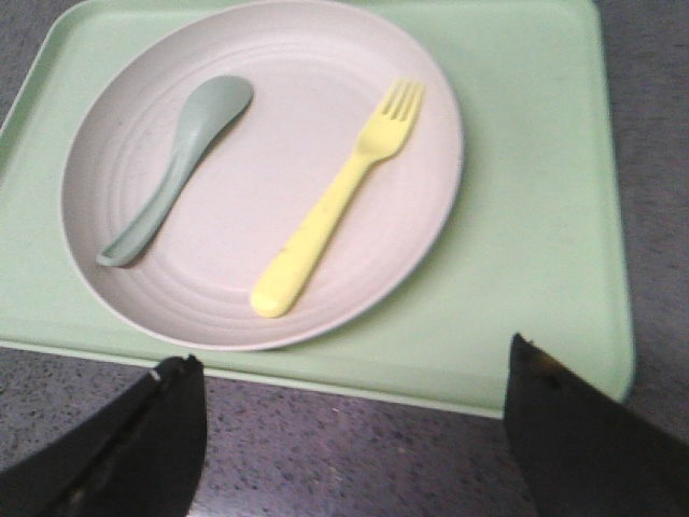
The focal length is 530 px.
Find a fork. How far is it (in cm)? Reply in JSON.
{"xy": [383, 135], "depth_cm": 31.5}
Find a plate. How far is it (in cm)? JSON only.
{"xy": [319, 59], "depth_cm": 35.3}
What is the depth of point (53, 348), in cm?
29.7
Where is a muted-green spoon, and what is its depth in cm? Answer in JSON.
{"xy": [221, 99], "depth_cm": 33.4}
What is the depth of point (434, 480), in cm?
23.7
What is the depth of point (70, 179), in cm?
30.9
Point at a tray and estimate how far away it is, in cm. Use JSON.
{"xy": [524, 259], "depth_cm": 27.2}
